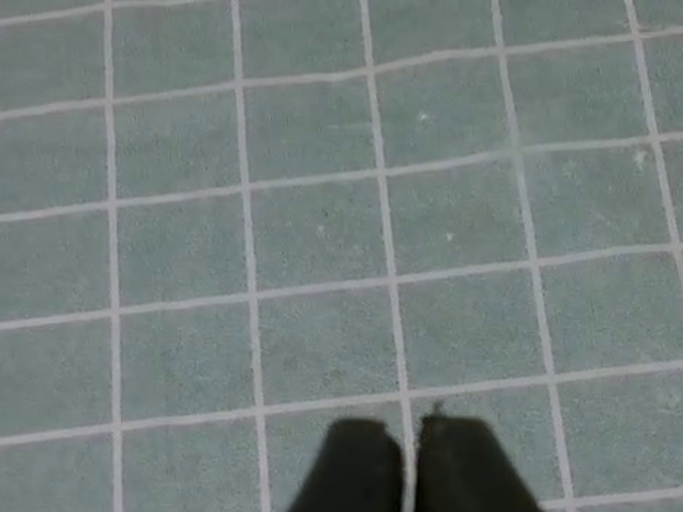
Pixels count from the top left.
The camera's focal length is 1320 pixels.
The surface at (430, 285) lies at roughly 437 millimeters from the camera.
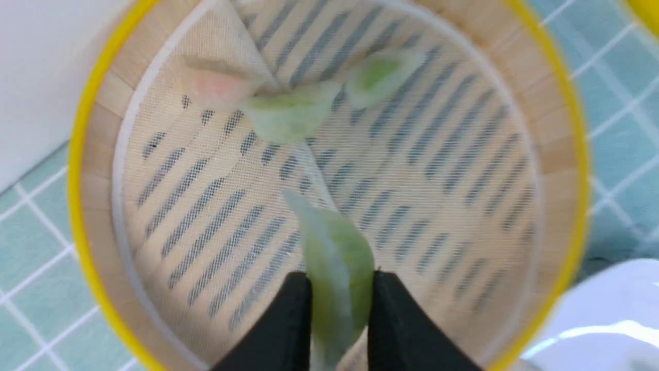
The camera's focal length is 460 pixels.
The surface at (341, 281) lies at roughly 118 millimeters from the camera.
